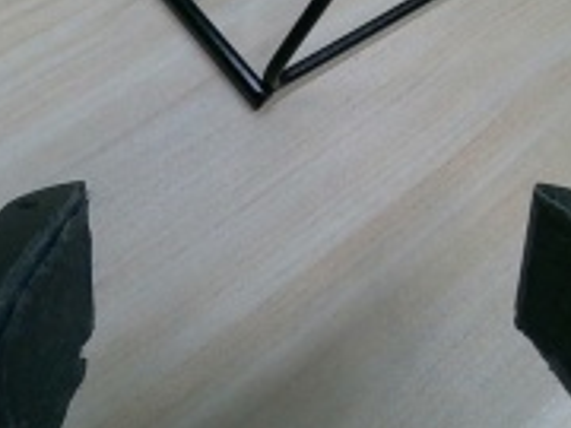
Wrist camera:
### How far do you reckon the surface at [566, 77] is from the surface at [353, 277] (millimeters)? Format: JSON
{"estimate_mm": 79}

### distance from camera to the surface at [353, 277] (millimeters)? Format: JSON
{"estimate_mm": 142}

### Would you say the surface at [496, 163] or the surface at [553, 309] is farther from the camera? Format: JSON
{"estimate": "surface at [496, 163]"}

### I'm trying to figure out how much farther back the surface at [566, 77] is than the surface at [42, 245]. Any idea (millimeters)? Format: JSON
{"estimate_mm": 95}

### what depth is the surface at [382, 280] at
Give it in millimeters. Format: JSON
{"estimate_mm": 143}

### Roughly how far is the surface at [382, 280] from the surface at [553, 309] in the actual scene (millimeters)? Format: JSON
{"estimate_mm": 50}

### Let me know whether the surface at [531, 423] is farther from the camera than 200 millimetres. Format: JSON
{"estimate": false}

